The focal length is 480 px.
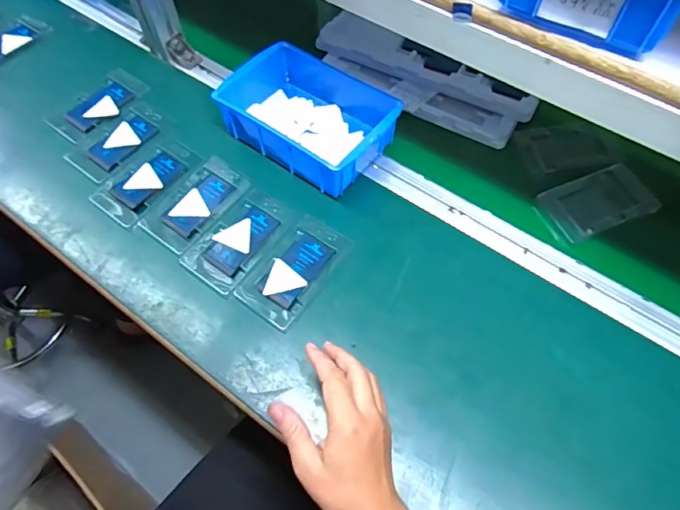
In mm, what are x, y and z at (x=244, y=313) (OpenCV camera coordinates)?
(-100, 62, 504)

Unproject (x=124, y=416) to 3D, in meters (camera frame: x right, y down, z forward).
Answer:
(-0.583, 0.437, 1.298)

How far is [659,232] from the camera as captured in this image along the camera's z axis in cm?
83.0

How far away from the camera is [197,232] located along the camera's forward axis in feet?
1.825

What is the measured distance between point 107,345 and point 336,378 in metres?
1.097

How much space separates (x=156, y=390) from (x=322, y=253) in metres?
1.023

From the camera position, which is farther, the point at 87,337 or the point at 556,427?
the point at 87,337

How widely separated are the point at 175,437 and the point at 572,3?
1.362 m

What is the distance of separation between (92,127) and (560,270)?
0.605 m

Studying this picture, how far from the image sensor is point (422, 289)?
1.687 feet

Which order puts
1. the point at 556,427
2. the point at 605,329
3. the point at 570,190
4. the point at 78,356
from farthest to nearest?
the point at 78,356
the point at 570,190
the point at 605,329
the point at 556,427

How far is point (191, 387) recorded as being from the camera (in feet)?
4.537

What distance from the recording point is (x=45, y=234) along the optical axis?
0.559 metres

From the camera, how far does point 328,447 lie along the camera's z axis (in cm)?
37.5

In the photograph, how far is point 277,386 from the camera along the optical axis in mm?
469

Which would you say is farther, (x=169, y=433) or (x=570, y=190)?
(x=169, y=433)

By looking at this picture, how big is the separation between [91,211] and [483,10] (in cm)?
47.1

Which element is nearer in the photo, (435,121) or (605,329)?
(605,329)

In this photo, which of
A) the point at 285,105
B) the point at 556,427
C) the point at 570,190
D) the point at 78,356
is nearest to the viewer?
the point at 556,427

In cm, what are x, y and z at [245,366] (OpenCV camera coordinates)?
(-9.4, 11.1, 47.8)

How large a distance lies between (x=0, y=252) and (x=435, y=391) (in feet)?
2.805

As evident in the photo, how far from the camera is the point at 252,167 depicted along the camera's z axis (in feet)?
1.966

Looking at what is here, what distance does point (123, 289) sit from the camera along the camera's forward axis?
0.520 metres
